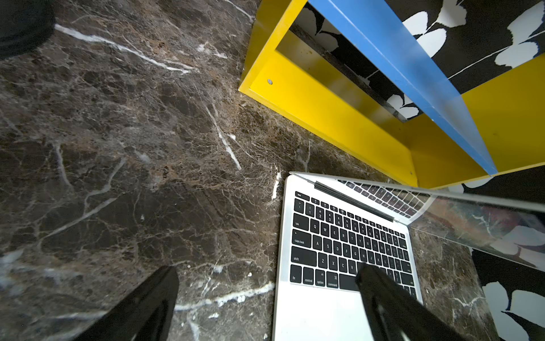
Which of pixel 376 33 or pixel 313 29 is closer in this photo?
pixel 376 33

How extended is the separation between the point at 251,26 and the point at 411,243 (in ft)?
1.64

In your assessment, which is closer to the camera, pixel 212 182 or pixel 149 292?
pixel 149 292

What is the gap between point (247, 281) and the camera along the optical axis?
0.632 ft

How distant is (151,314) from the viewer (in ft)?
0.24

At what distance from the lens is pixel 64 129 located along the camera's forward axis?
15.5 cm

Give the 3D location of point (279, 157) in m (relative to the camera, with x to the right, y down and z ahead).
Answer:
(0.016, -0.011, 0.273)

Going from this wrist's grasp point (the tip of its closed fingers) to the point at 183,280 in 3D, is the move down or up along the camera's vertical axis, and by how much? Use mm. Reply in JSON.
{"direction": "down", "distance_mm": 42}

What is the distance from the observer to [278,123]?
0.29 meters

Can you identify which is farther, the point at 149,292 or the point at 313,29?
the point at 313,29

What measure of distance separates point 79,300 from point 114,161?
0.316 feet

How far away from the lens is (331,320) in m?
0.22

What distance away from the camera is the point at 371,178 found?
39.1 cm

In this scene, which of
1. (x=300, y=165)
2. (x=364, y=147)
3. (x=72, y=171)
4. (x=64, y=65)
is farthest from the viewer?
(x=364, y=147)

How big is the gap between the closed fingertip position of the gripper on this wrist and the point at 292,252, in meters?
0.14

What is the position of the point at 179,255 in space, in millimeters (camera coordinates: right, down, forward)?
(-78, 74, 169)

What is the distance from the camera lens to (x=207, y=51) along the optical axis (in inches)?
10.45

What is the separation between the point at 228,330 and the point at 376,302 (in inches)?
5.70

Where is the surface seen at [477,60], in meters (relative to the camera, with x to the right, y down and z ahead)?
(0.547, -0.255, 0.495)

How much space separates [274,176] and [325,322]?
0.544ft

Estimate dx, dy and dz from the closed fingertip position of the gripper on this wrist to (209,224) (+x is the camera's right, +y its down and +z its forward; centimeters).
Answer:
(-5.8, 0.5, 9.6)

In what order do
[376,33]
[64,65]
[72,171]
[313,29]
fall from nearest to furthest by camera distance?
[72,171]
[64,65]
[376,33]
[313,29]

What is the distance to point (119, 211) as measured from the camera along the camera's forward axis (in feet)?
0.52

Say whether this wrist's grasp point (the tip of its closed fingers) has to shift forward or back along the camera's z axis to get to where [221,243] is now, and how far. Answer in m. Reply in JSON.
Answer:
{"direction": "forward", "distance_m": 0.096}

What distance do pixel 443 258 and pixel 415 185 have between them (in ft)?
0.54

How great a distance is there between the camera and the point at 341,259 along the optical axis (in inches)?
10.26

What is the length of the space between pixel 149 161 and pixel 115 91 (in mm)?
73
